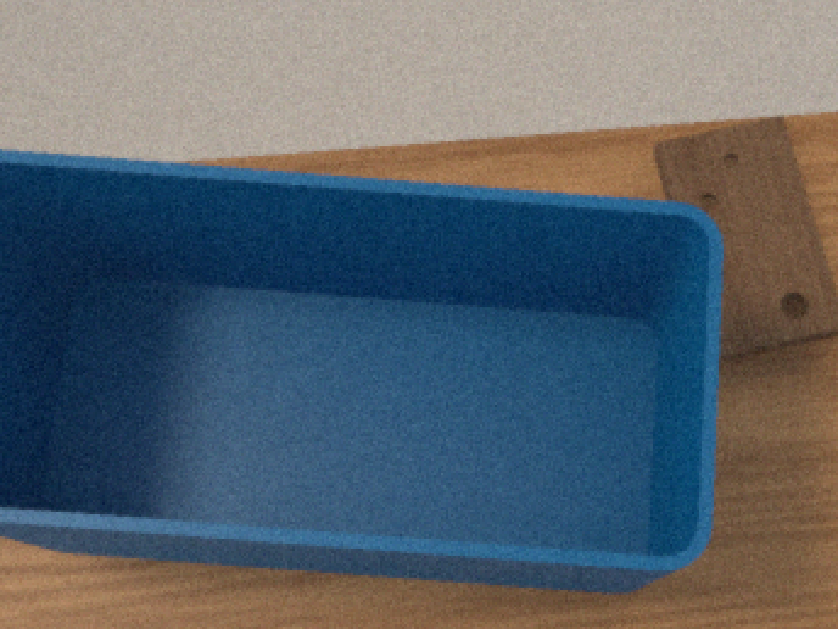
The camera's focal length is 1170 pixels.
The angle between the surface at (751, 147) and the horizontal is 1°.
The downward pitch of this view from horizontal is 73°.
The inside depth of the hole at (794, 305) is 0.007 m.
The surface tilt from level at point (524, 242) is 90°.
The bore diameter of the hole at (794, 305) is 0.009 m.
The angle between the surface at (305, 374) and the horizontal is 0°.
